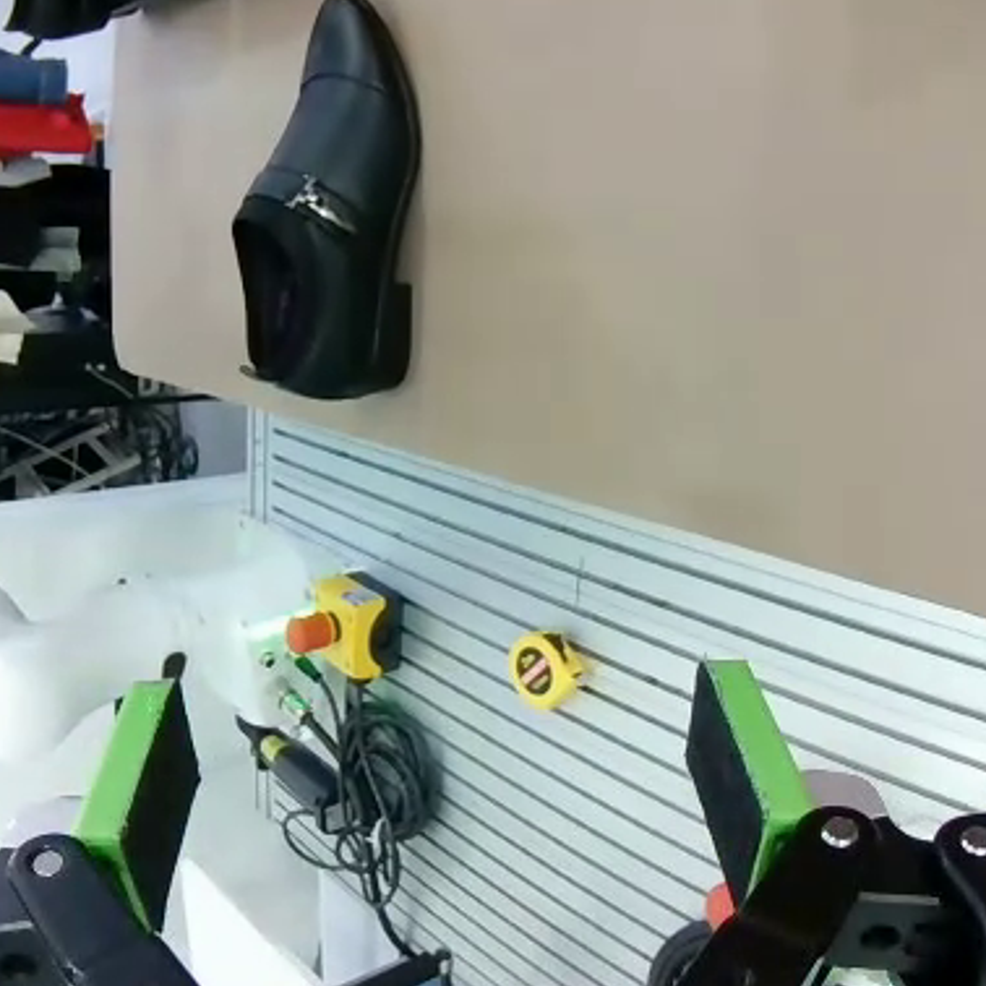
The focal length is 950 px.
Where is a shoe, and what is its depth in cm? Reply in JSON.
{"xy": [316, 225], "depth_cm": 56.2}
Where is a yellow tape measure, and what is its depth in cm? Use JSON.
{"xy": [543, 669], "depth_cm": 71.3}
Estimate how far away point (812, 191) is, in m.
0.384
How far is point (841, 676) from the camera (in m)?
0.530
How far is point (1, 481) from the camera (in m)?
3.525
